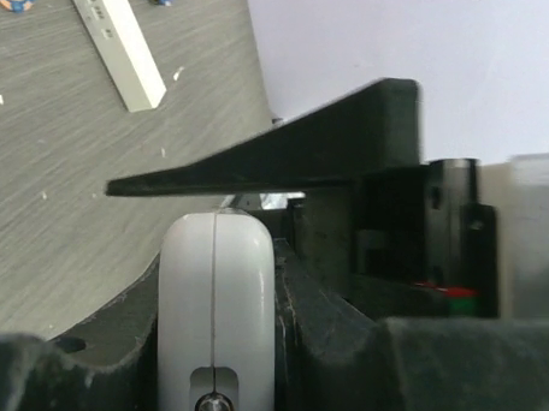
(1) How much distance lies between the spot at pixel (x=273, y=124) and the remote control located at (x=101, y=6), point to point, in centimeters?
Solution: 49.9 cm or so.
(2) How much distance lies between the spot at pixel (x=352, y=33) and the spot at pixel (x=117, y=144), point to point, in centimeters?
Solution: 48.2 cm or so.
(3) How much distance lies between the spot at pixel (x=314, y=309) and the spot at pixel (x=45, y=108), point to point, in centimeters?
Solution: 27.6 cm or so.
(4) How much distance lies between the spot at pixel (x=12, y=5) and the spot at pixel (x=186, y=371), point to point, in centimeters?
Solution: 28.9 cm or so.
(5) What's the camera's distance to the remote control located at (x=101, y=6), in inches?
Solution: The depth is 13.4 in.
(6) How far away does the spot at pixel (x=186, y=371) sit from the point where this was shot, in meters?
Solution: About 0.072 m.
